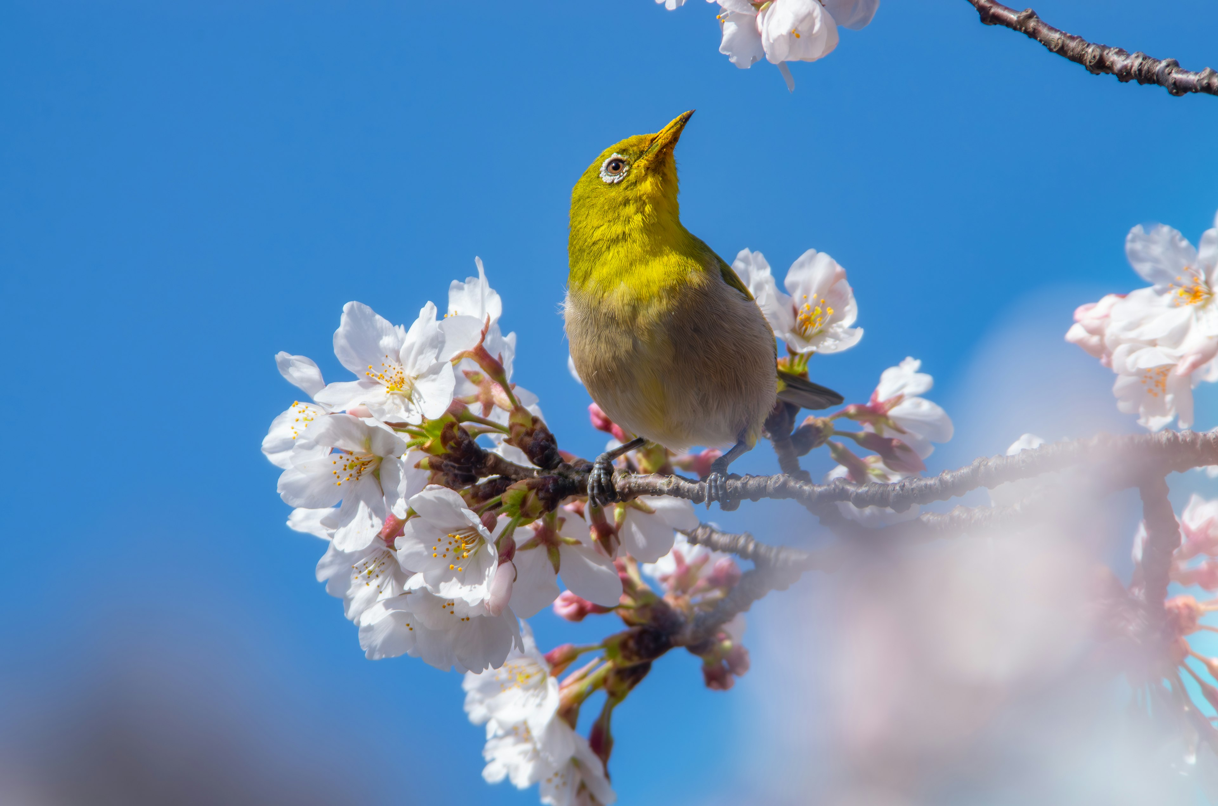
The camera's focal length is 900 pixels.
**Can the hand, opened 3 centimeters, get around the yellow-green bird? Write 1 for yes and 0 for no.**
0

**Of the yellow-green bird and the cherry blossom near (437, 631), which sits deeper in the scene? Use a full sentence.**
Of the yellow-green bird and the cherry blossom near (437, 631), the one with the larger depth is the yellow-green bird.

**Roughly how long would you say the cherry blossom near (437, 631) is? No need to be exact. Use a full sentence.**
Physically, the cherry blossom near (437, 631) is about 3 centimeters in length.

**Estimate the distance that separates the cherry blossom near (437, 631) and the yellow-green bird near (666, 319). No need to be exact. Use a full sentence.**
A string stretched from the cherry blossom near (437, 631) to the yellow-green bird near (666, 319) would measure 9 centimeters.

